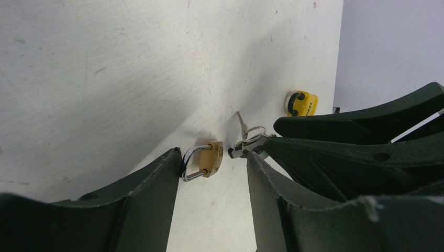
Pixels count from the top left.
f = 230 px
Q: Is the yellow padlock located at (304, 102) on the gripper's right or left side?
A: right
Q: At what distance from the camera does the yellow padlock located at (304, 102) appear (mm)?
A: 336
